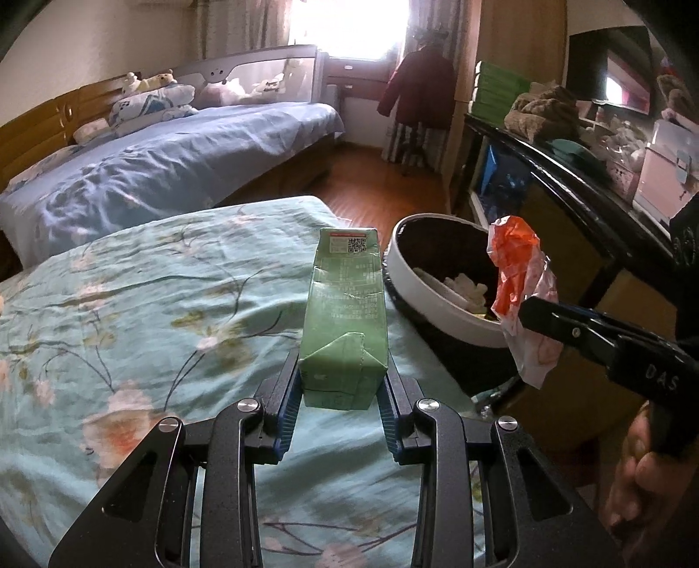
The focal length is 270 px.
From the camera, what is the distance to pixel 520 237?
0.151 m

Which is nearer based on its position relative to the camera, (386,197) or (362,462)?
(362,462)

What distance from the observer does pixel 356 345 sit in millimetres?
94

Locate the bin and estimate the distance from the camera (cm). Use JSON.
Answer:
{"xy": [420, 284], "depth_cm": 22.8}

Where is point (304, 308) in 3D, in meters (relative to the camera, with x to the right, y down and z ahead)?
(-0.029, 0.019, 0.240)

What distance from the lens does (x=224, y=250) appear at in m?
0.300

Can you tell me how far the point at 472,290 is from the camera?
32.4 centimetres

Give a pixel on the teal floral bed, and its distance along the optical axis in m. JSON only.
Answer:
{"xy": [131, 328], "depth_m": 0.205}

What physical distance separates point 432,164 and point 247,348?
8.117ft

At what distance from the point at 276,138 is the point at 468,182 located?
87.9 centimetres

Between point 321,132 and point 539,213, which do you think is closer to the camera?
point 539,213

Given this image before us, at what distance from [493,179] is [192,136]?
1014 mm

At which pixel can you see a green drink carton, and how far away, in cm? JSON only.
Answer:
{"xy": [345, 315], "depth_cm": 10.4}

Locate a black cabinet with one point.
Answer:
(568, 175)

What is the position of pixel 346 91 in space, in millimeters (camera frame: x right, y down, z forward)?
(96, -1857, 2080)

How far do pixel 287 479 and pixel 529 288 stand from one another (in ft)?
0.621

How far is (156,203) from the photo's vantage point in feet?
1.640

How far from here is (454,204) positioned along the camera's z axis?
1196 mm

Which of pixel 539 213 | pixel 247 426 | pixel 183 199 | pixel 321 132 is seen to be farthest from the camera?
pixel 321 132

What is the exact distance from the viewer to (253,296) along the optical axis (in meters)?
0.249

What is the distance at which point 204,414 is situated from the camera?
162 millimetres

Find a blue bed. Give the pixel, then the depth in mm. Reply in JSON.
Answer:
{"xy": [175, 175], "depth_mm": 538}
